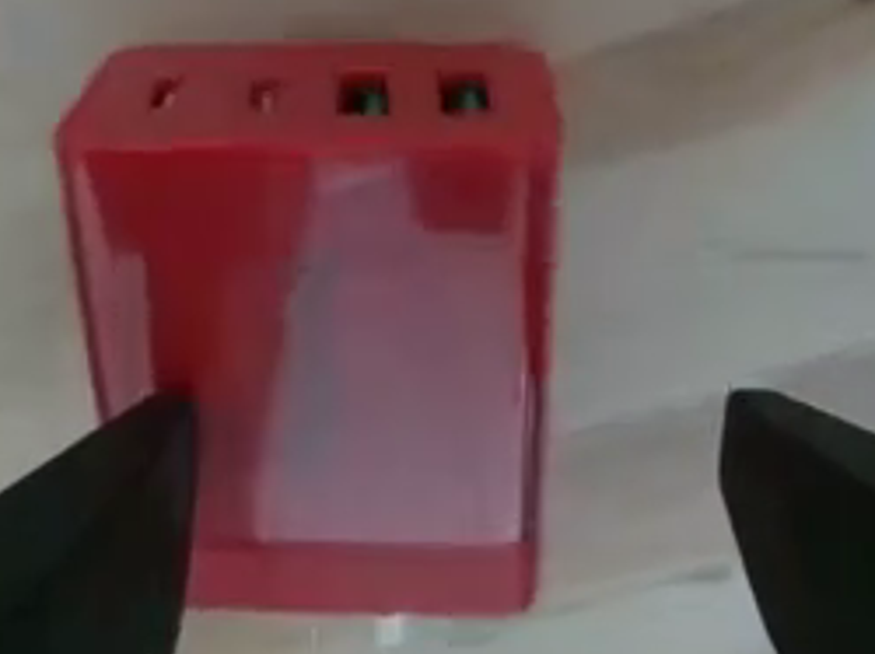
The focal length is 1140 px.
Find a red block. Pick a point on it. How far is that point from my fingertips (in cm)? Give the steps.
Where the fingertips would meet: pixel (454, 430), depth ≈ 11.0 cm
Red block: pixel (309, 320), depth ≈ 10.6 cm
Ahead = object depth − fingertip depth = 10.6 − 11.0 = -0.4 cm
Right of the fingertips ≈ -1.4 cm
Down from the fingertips ≈ -1.1 cm
Total distance = √(ahead² + right² + down²) = √((-0.4)² + (-1.4)² + (-1.1)²) = 1.8 cm
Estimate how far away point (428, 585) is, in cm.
11.9
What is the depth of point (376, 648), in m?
0.172
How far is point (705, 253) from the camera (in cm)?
13.6
